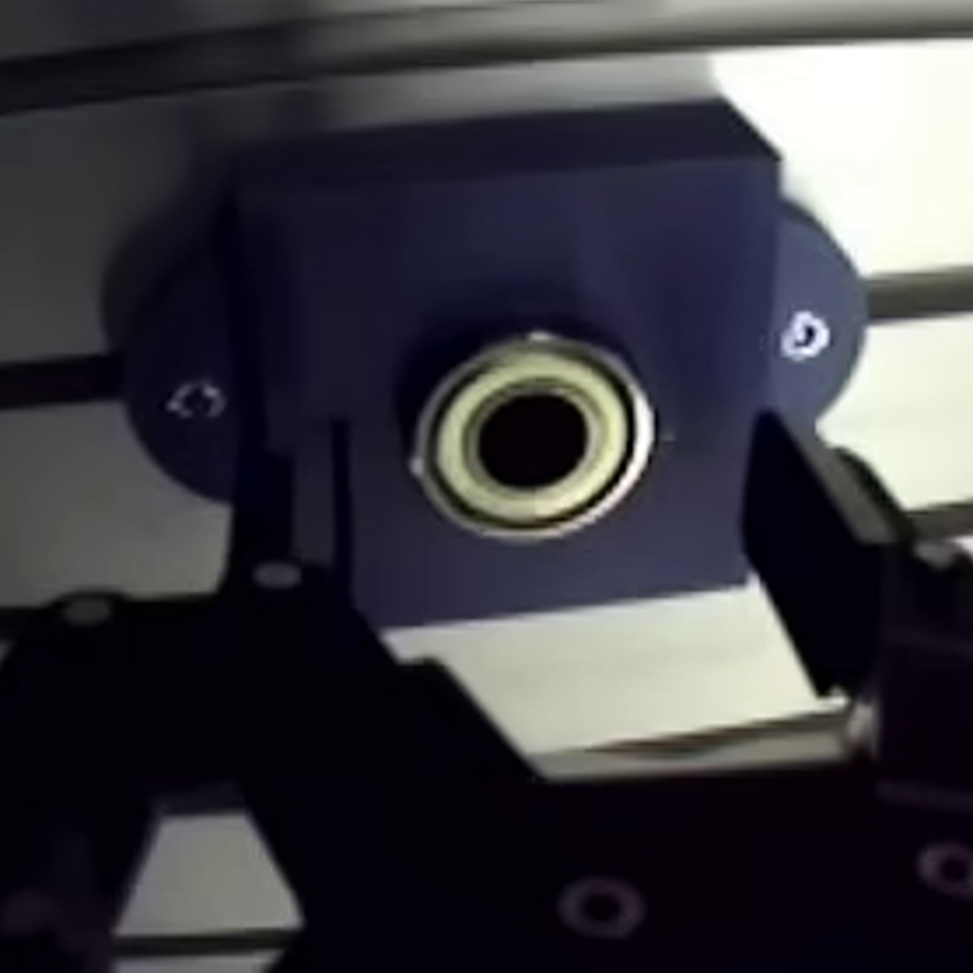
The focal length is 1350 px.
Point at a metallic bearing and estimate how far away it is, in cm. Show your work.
Position in the image: (533, 421)
Endpoints: (431, 499), (632, 378)
Apparent span = sqrt((632 - 431)**2 + (499 - 378)**2) = 235 px
Real span ~ 3.3 cm
Distance from the camera = focal length * real span / apparent span = 1350 * 3.3 / 235 = 19.0 cm
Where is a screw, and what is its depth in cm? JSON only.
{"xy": [201, 400], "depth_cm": 20.8}
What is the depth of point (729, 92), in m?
0.196
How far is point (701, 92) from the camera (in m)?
0.196
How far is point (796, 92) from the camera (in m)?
0.197
